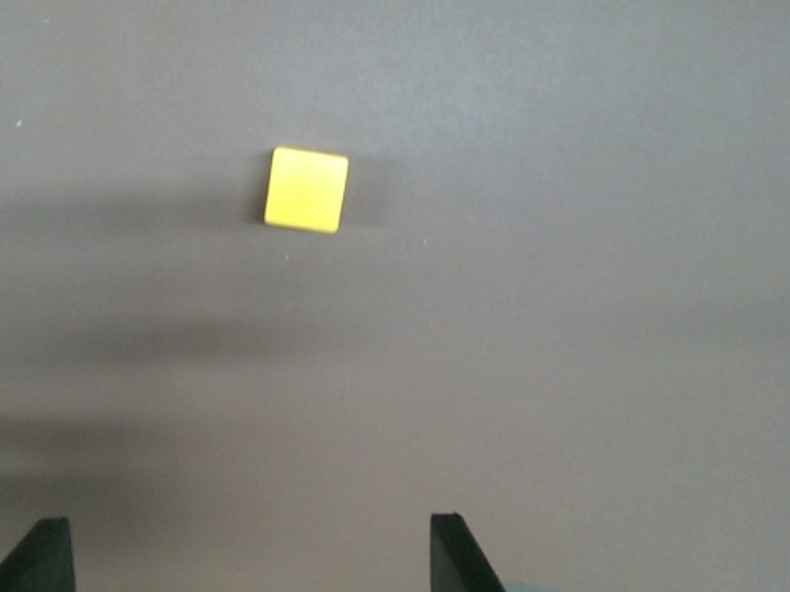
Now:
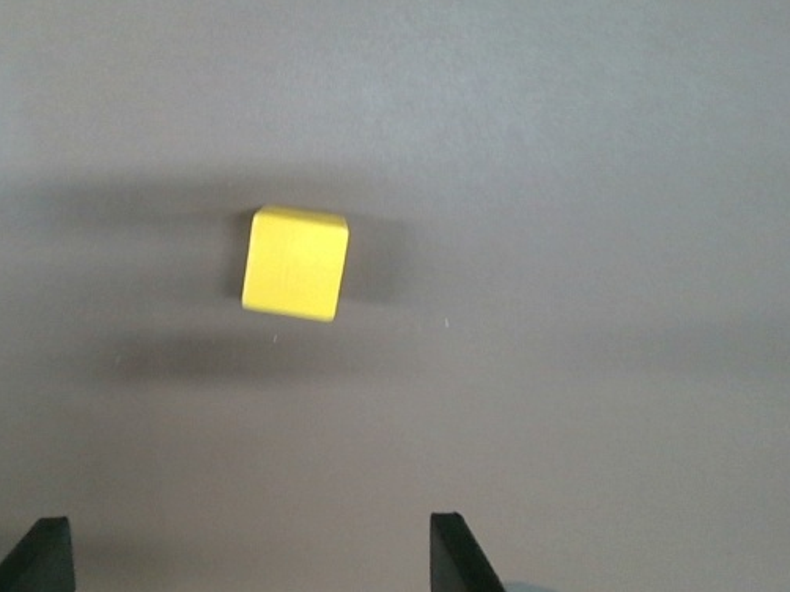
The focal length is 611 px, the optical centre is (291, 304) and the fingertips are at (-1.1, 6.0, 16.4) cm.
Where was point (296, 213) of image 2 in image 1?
[306, 150]
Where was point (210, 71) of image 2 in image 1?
[234, 38]
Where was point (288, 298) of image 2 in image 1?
[301, 215]
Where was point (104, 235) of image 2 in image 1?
[146, 172]
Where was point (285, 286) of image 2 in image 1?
[299, 206]
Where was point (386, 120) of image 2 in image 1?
[375, 78]
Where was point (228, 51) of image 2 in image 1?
[249, 22]
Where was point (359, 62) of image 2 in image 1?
[354, 31]
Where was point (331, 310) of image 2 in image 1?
[335, 224]
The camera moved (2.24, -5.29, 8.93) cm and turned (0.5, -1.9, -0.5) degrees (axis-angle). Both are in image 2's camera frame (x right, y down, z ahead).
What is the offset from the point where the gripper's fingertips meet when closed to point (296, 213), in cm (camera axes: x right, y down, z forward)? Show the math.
Match in image 1: (306, 150)
Lens distortion: small
Corrected for the turn = (306, 150) rotated by (-0.5, 1.9, 0.5) degrees = (328, 156)
Shift in y = 156 - 213 = -57 px
Pixels from centre = 156 - 304 = -148 px
Depth = (focal length * move down - pixels from centre * move ahead) / shift = (611 * (-5.29) - (-148) * 8.93) / (-57) = (-3232.19 - (-1321.64)) / (-57) = -1910.55 / (-57) = 33.5 cm
Right of the camera = (x - centre x) * depth / focal length = (296 - 291) * 33.5 / 611 = 0.3 cm
Down from the camera = (y - centre y) * depth / focal length = (213 - 304) * 33.5 / 611 = -5.0 cm
From the fingertips = (right, down, depth) - fingertips = (0.3, -5.0, 33.5) - (-1.1, 6.0, 16.4) = (1.4, -11.0, 17.1) cm
Is that point where the fingertips would close? no
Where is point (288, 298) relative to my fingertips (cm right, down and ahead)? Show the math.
Match in image 1: (301, 215)
Lens distortion: small
Corrected for the turn = (301, 215) rotated by (-0.5, 1.9, 0.5) degrees = (322, 221)
Shift in y = 221 - 298 = -77 px
Pixels from centre = 221 - 304 = -83 px
Depth = (focal length * move down - pixels from centre * move ahead) / shift = (611 * (-5.29) - (-83) * 8.93) / (-77) = (-3232.19 - (-741.19)) / (-77) = -2491 / (-77) = 32.4 cm
Right of the camera = (x - centre x) * depth / focal length = (288 - 291) * 32.4 / 611 = -0.2 cm
Down from the camera = (y - centre y) * depth / focal length = (298 - 304) * 32.4 / 611 = -0.3 cm
From the fingertips = (right, down, depth) - fingertips = (-0.2, -0.3, 32.4) - (-1.1, 6.0, 16.4) = (0.9, -6.3, 16.0) cm
Is that point where the fingertips would close? no
